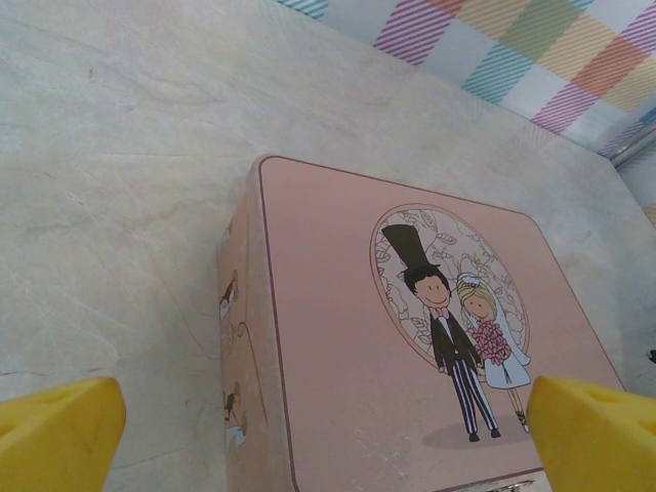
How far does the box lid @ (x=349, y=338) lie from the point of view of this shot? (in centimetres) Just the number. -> 18.3
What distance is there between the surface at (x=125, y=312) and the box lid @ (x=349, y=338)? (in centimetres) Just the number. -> 13.1
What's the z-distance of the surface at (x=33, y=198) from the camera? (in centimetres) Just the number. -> 23.7
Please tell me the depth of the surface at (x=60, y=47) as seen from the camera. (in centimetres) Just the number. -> 31.0
